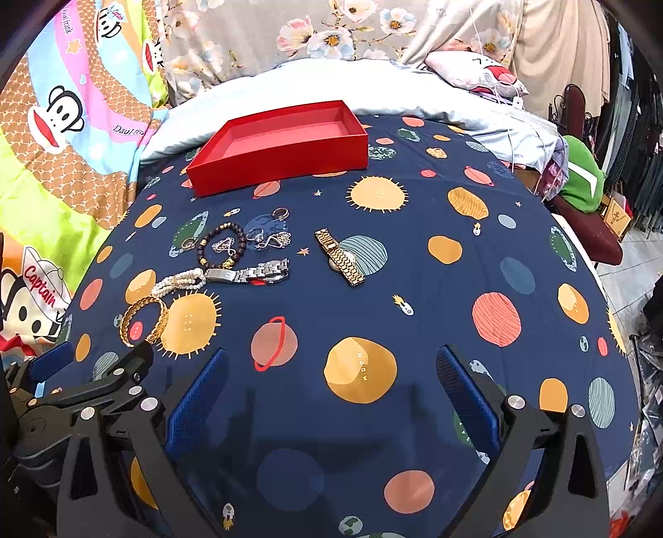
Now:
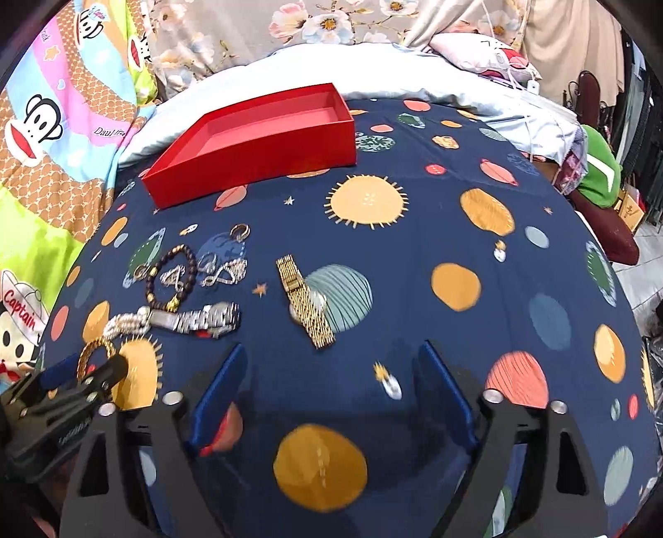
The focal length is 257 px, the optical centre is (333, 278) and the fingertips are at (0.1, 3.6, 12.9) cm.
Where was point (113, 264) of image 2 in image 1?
[154, 241]
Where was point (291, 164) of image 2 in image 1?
[316, 166]
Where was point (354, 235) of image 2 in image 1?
[370, 217]
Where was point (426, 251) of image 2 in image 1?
[423, 228]
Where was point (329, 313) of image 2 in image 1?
[358, 265]
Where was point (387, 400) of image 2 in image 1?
[404, 316]
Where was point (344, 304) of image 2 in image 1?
[368, 259]
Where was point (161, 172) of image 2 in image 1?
[200, 166]
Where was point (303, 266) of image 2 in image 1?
[335, 236]
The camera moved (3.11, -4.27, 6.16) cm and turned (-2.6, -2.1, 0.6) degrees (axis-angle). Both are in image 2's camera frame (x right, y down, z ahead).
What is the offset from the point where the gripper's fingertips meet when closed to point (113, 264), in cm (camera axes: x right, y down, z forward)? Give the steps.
In image 1: (154, 241)
Lens distortion: too large to triangulate
Estimated depth ~ 21.3 cm
Right of the camera ~ -25.0 cm
Down from the camera ~ -1.6 cm
From the fingertips = (right, down, depth) - fingertips = (-25.0, -1.6, 21.3) - (0.1, 3.6, 12.9) = (-25.1, -5.2, 8.4) cm
Between the fingers? no
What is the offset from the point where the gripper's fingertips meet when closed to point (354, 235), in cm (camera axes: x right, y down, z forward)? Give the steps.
In image 1: (370, 217)
Lens distortion: too large to triangulate
Estimated depth ~ 18.9 cm
Right of the camera = (x - centre x) * depth / focal length = (354 - 333) * 18.9 / 257 = 1.5 cm
Down from the camera = (y - centre y) * depth / focal length = (235 - 278) * 18.9 / 257 = -3.2 cm
From the fingertips = (right, down, depth) - fingertips = (1.5, -3.2, 18.9) - (0.1, 3.6, 12.9) = (1.4, -6.8, 6.0) cm
Between the fingers? no
